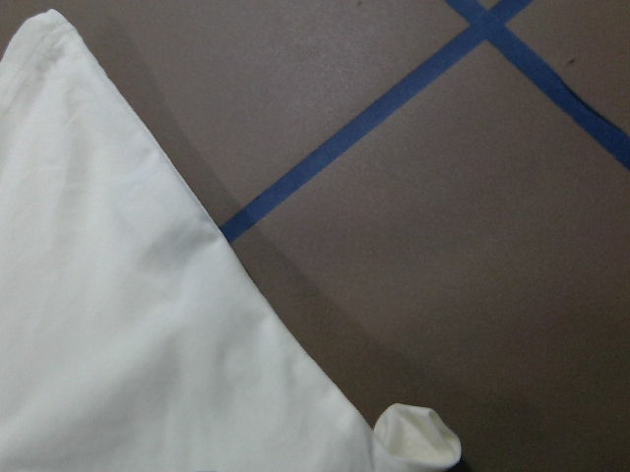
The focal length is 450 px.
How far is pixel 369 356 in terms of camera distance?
0.18 meters

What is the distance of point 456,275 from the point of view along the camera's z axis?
0.18m

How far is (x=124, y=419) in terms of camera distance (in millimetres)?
194

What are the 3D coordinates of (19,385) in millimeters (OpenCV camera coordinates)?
(-135, 69, 206)

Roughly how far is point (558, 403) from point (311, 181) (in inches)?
5.21

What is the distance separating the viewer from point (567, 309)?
0.17 metres

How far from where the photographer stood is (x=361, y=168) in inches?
8.03

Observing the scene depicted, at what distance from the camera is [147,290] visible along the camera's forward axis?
20.3 centimetres

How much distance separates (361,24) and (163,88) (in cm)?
10.8

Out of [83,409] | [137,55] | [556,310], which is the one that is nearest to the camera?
[556,310]

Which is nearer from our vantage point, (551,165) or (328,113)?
(551,165)

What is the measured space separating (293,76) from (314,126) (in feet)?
0.10

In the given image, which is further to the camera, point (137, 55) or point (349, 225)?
point (137, 55)

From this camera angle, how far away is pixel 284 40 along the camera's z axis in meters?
0.23

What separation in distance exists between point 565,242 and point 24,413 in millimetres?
241

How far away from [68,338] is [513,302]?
19.2 centimetres

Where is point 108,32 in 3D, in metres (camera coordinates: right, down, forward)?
(-0.119, -0.116, 0.260)

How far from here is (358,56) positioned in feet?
0.71

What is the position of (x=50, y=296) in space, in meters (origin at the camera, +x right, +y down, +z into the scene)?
(-0.124, 0.029, 0.212)

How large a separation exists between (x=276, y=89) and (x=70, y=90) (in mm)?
113

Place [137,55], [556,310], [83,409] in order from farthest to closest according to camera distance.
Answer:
[137,55] > [83,409] > [556,310]

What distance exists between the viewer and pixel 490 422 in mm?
170
